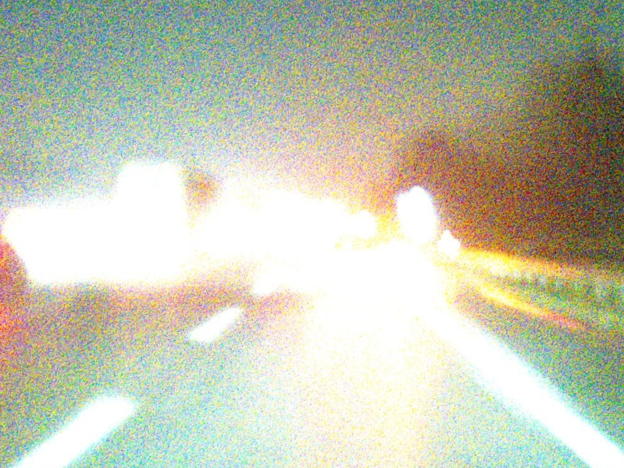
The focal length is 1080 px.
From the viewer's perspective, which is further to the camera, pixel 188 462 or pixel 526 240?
pixel 526 240

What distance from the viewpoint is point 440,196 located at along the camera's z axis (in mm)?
79459

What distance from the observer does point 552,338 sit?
15.2 m

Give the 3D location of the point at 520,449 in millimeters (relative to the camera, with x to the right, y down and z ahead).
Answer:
(1487, 1462, 7637)

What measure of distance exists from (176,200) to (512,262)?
1393 cm

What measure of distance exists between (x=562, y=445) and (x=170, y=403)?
3.75 metres

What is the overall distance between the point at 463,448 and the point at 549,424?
153 cm

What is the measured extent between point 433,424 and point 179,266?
36.5m

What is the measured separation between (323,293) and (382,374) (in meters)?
8.69

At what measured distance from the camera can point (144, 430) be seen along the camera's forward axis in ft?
27.8

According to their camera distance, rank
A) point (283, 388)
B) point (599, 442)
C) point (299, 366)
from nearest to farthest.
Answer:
point (599, 442)
point (283, 388)
point (299, 366)

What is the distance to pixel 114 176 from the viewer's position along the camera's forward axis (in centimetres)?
4442

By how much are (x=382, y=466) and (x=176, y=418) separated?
2.39m

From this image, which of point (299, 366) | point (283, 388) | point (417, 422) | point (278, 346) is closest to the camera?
point (417, 422)

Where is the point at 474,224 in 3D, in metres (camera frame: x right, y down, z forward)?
(12.00, -0.65, 79.14)

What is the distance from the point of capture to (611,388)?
35.1 feet

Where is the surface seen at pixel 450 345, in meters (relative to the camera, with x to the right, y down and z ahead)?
(1.90, 1.46, 14.77)

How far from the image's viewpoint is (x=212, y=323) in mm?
17956

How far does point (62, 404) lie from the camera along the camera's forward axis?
949 centimetres

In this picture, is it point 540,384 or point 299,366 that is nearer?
point 540,384

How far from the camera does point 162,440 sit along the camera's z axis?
26.3 ft

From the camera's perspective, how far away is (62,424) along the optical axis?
8.55 metres

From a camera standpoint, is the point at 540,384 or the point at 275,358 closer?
the point at 540,384
